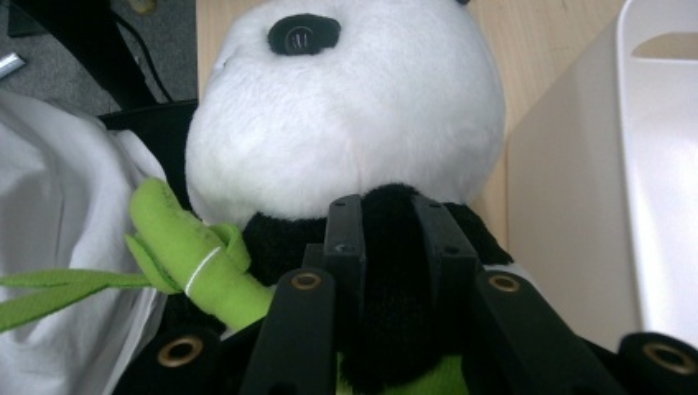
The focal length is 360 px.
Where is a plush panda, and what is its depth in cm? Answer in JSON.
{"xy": [353, 107], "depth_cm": 12.3}
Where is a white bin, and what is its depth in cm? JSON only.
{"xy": [601, 160], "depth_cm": 16.9}
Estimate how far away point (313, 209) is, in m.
0.117
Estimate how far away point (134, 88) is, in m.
0.526
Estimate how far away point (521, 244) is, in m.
0.258
